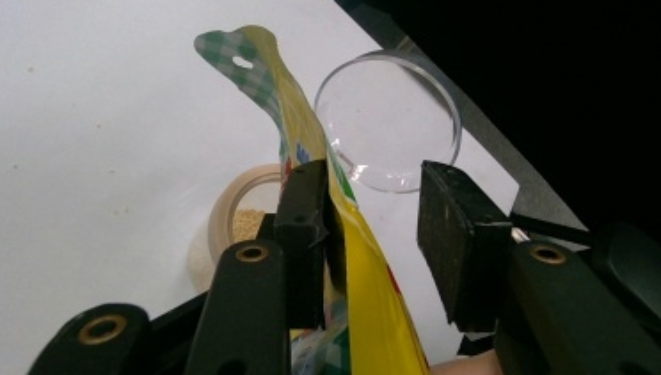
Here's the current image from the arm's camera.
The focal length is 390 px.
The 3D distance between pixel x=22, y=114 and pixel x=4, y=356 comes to fifteen centimetres.
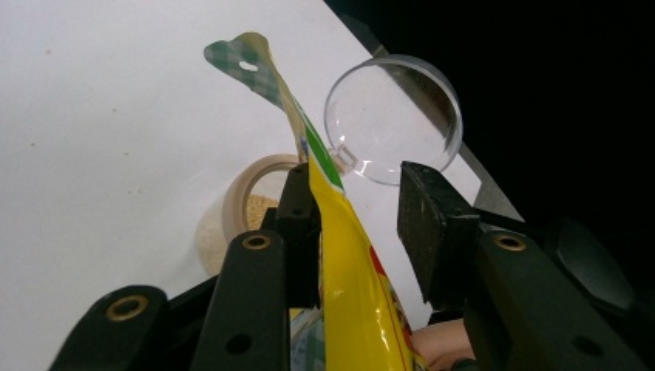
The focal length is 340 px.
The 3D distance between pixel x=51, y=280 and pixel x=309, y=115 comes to twenty-five centimetres.
